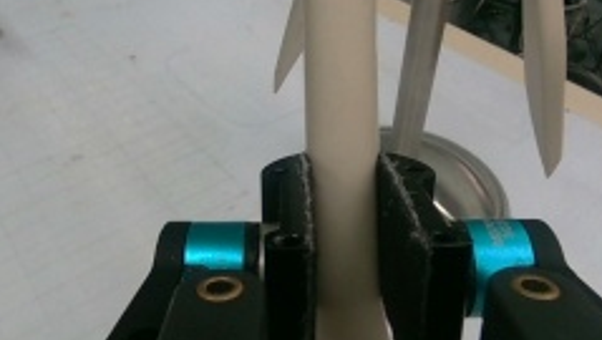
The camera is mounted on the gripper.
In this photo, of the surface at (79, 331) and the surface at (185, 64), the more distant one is the surface at (185, 64).
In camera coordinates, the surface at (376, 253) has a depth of 110 millimetres.
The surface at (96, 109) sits 443 millimetres from the camera.
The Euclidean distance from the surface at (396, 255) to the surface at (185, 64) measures 441 millimetres.
